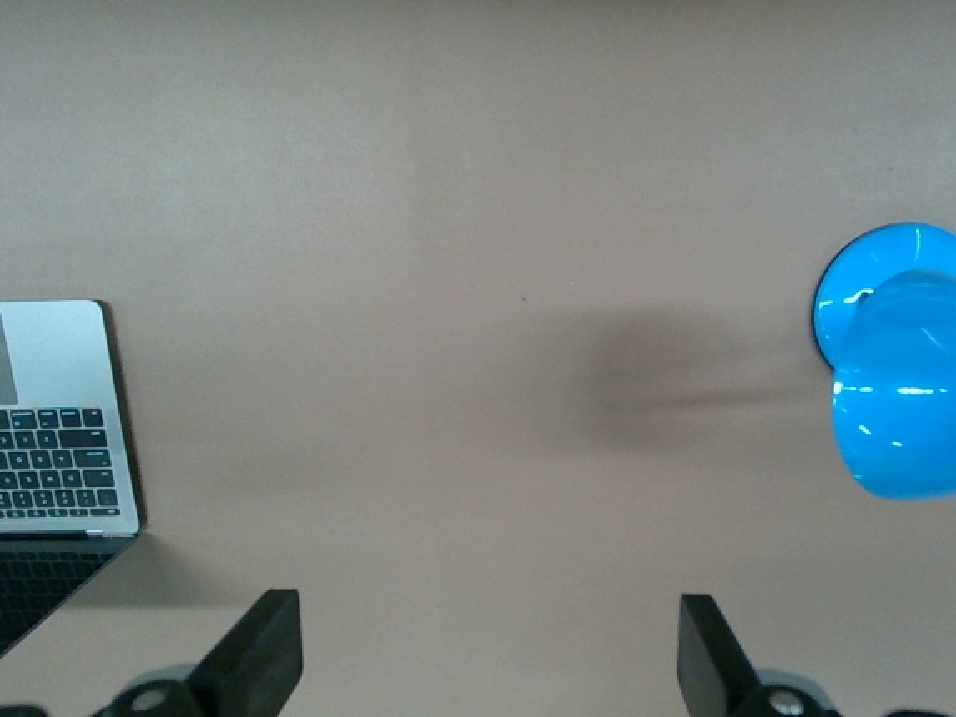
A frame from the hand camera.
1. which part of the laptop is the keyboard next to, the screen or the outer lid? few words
next to the screen
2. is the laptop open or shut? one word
open
3. find the forward offset of the point at pixel (928, 379) from the fingertips along the approach axis
Report lengths in centimetres.
13.6 centimetres
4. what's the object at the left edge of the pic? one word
laptop
